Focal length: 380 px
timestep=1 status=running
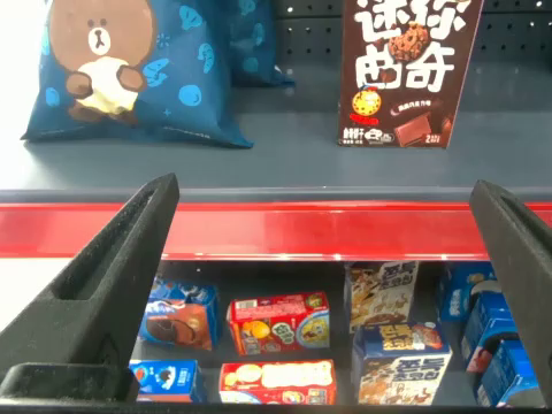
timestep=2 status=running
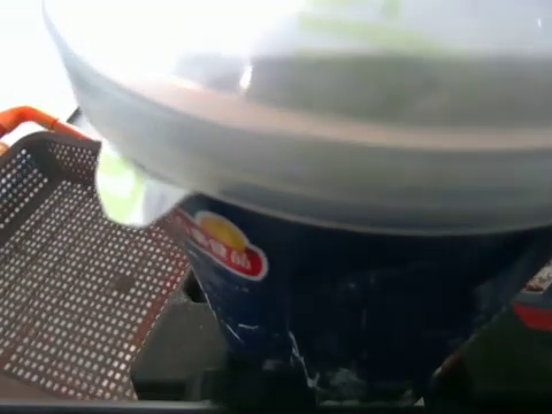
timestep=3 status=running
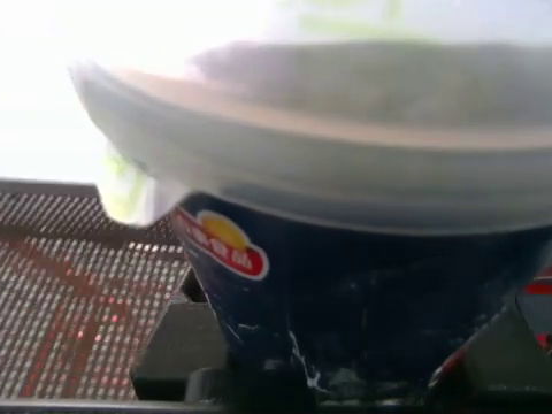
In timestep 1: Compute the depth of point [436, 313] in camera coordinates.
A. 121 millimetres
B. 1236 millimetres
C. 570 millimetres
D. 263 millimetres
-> C
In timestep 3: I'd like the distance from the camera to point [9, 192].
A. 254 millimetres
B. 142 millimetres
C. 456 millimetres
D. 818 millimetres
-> C
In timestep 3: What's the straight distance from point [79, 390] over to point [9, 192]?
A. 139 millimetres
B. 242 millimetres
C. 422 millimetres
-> B
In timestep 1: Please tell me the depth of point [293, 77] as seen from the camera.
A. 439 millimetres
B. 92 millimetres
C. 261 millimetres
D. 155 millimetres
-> A
